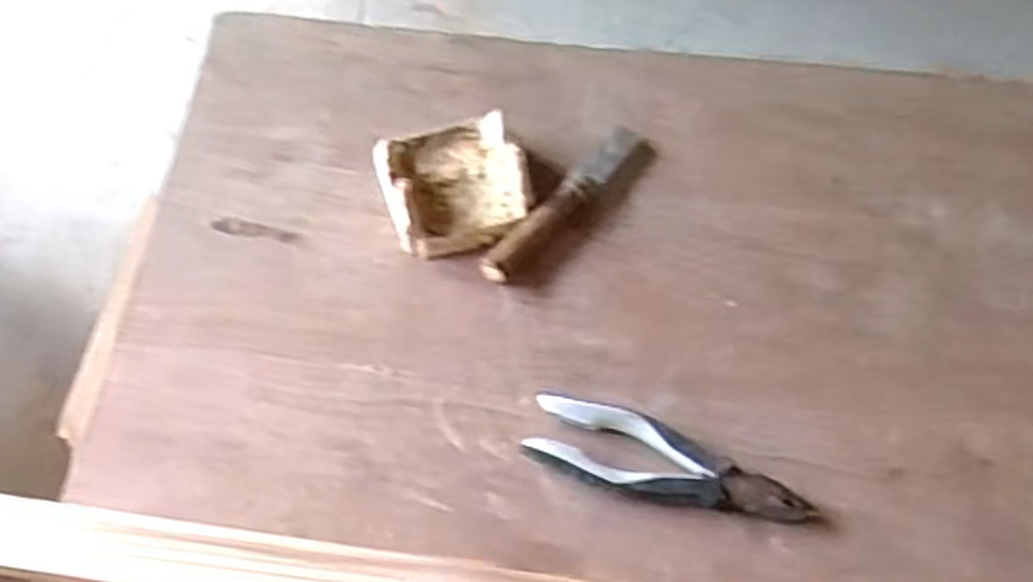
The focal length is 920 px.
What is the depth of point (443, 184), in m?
0.725
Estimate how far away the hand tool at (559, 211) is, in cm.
75.7
